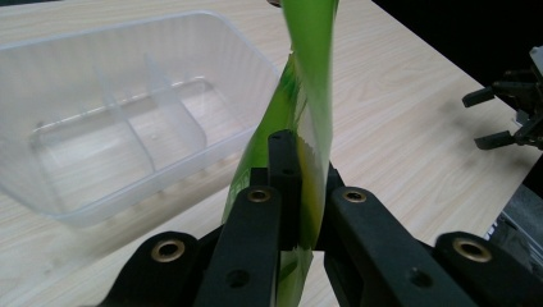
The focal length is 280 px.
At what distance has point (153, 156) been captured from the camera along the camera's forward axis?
29.9 cm

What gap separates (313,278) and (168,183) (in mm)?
168

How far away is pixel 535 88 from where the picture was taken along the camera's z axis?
0.38 meters

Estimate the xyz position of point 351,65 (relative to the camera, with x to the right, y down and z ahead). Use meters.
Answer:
(0.142, -0.152, 0.481)

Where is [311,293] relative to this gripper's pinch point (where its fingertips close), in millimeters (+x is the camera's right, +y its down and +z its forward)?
(28, 125, 145)

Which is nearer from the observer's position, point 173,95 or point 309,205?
point 309,205

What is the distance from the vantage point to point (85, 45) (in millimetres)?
255

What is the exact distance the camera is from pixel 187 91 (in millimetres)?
358

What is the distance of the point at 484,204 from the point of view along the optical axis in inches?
14.88

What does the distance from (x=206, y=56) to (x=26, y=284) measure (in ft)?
0.93

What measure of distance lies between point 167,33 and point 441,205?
15.42 inches

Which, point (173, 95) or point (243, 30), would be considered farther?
point (243, 30)

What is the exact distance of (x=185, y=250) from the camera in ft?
0.20

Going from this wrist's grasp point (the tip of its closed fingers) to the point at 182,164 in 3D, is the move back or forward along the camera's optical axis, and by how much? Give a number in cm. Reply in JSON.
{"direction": "forward", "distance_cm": 13.6}

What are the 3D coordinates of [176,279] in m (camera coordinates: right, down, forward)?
(-0.018, 0.024, 0.053)

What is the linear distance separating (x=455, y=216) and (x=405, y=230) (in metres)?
0.36

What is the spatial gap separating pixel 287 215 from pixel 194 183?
22.4cm

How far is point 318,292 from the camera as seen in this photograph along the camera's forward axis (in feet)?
0.85

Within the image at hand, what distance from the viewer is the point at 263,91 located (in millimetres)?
306

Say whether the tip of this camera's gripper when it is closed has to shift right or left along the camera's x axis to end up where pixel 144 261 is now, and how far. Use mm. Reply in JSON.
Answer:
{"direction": "left", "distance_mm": 37}

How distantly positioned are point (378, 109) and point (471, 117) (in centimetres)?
20.0

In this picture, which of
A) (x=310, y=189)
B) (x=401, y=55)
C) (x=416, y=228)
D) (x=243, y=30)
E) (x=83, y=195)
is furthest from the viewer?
(x=401, y=55)

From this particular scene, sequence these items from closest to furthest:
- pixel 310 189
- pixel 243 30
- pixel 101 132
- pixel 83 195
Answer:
pixel 310 189
pixel 83 195
pixel 101 132
pixel 243 30

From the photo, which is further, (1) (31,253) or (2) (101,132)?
(2) (101,132)

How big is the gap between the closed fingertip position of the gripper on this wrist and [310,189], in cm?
3.3

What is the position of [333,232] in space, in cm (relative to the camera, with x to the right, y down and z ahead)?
(1.8, 2.2, 7.8)

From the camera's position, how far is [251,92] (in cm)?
32.2
